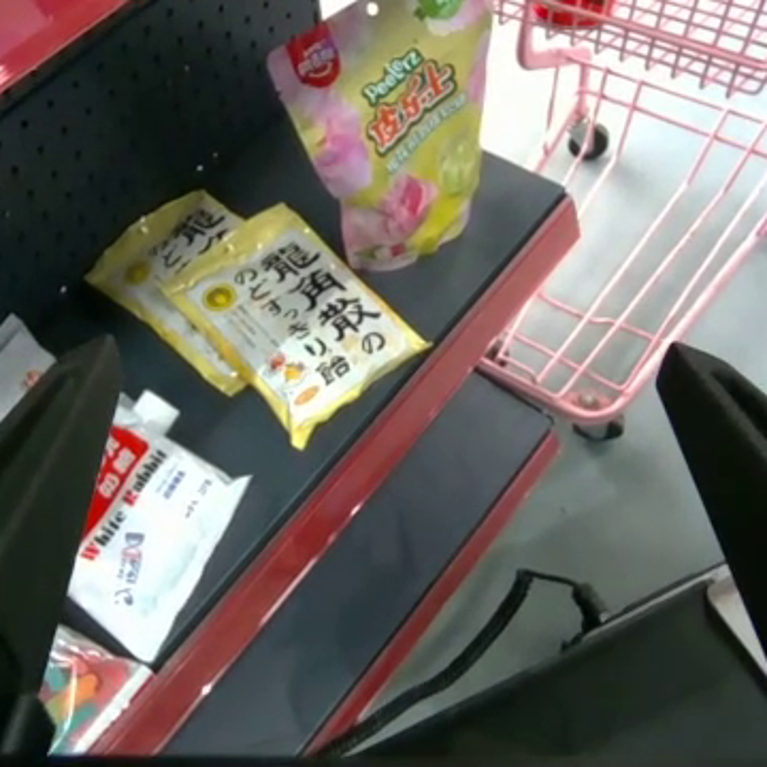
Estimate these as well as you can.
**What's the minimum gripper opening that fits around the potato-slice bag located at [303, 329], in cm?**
11.9

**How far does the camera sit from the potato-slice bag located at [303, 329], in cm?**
53.4

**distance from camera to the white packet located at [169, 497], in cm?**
48.0

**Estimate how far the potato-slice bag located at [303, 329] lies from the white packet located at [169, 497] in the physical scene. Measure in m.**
0.159

